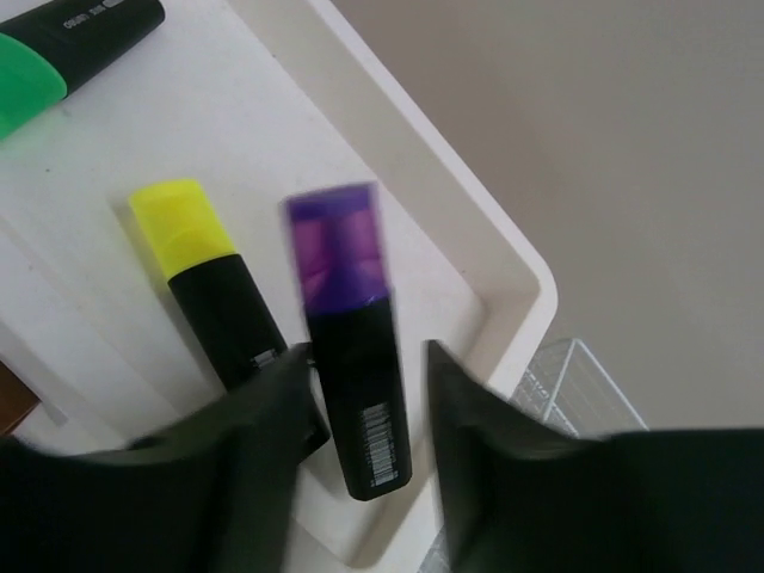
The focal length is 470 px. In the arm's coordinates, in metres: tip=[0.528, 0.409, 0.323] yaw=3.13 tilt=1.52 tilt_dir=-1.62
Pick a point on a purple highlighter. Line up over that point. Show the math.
Purple highlighter: at (346, 322)
Going straight down, the gripper lands at: (367, 351)
Error right in the image ≈ -0.018 m
Error up in the image ≈ -0.003 m
Image right, in the arm's axes = (cos(yaw), sin(yaw)) = (cos(3.13), sin(3.13)) = (-1.000, 0.012)
Image up, in the arm's axes = (-sin(yaw), cos(yaw)) = (-0.012, -1.000)
Move = error right × image right + error up × image up = -0.018 × (-1.000, 0.012) + (-0.003) × (-0.012, -1.000) = (0.018, 0.003) m
New position = tip + move = (0.528, 0.409) + (0.018, 0.003) = (0.546, 0.412) m
Distance to move = √(0.018² + 0.003²) = 0.018 m
Already lined up (within 0.02 m)? 0.018 < 0.02, so yes
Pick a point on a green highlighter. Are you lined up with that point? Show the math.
Green highlighter: at (48, 53)
Going straight down, the gripper lands at: (367, 351)
Error right in the image ≈ -0.117 m
Error up in the image ≈ 0.083 m
Image right, in the arm's axes = (cos(yaw), sin(yaw)) = (cos(3.13), sin(3.13)) = (-1.000, 0.012)
Image up, in the arm's axes = (-sin(yaw), cos(yaw)) = (-0.012, -1.000)
Move = error right × image right + error up × image up = -0.117 × (-1.000, 0.012) + 0.083 × (-0.012, -1.000) = (0.116, -0.084) m
New position = tip + move = (0.528, 0.409) + (0.116, -0.084) = (0.644, 0.325) m
Distance to move = √(0.116² + (-0.084)²) = 0.143 m
Lined up (within 0.02 m)? 0.143 ≥ 0.02, so no
